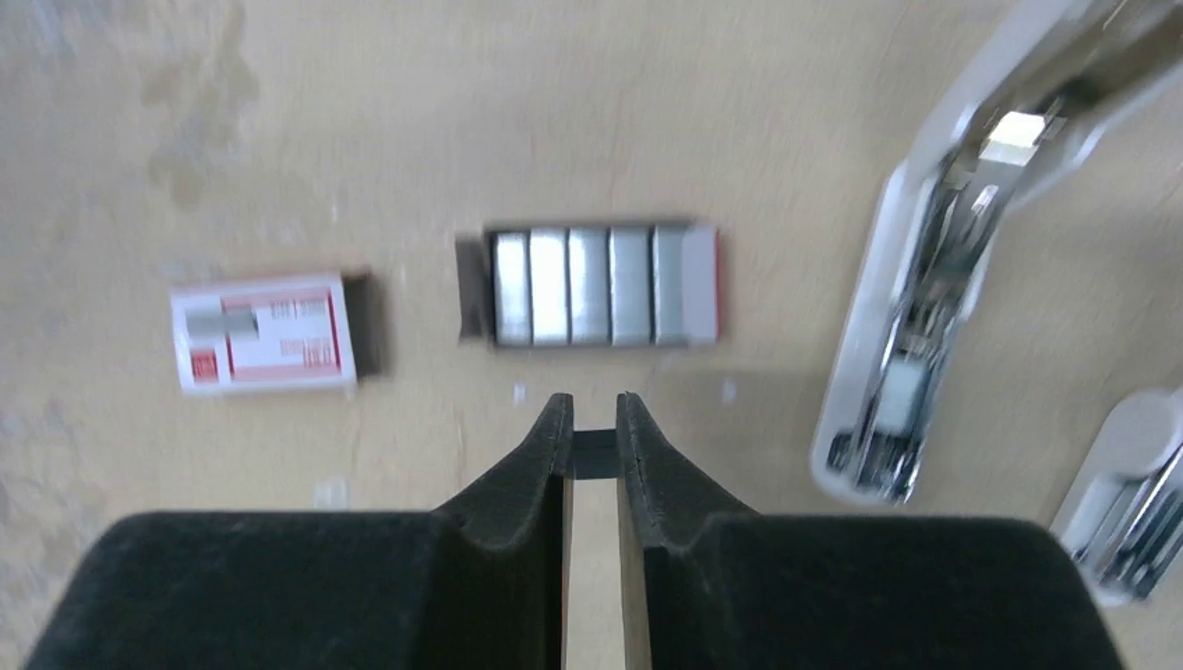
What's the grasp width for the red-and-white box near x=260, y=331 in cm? 3.8 centimeters
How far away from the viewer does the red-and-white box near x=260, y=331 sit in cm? 20.6 centimeters
